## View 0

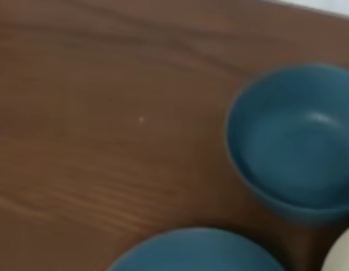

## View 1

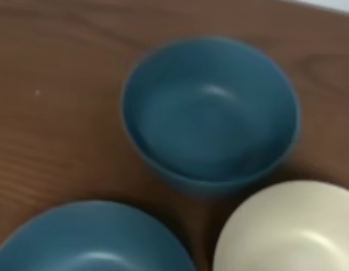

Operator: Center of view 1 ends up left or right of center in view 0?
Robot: right
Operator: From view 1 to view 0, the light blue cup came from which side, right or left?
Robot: left
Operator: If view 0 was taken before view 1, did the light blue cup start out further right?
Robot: yes
